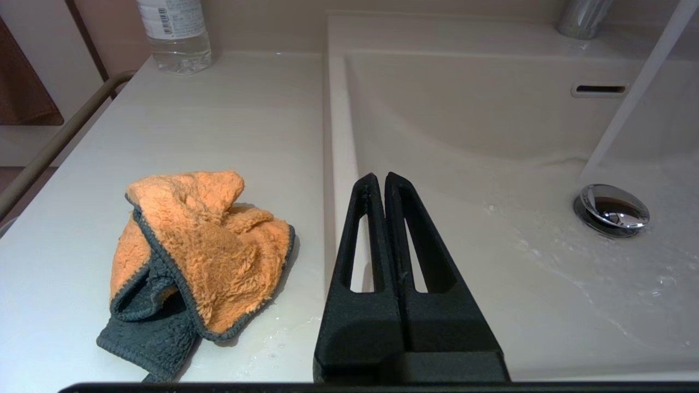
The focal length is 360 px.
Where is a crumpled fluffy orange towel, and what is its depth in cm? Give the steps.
Location: (207, 246)
Edge pixels: (113, 261), (274, 293)
Apparent span = sqrt((274 - 113)^2 + (293 - 261)^2) = 164 px
True span ≈ 8.7 cm
Distance = focal length * true span / apparent span = 360 * 8.7 / 164 = 19.1 cm
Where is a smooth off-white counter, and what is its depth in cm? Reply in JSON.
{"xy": [229, 125], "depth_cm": 35.7}
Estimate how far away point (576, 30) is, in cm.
38.9
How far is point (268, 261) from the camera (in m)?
0.20
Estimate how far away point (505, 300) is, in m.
0.24
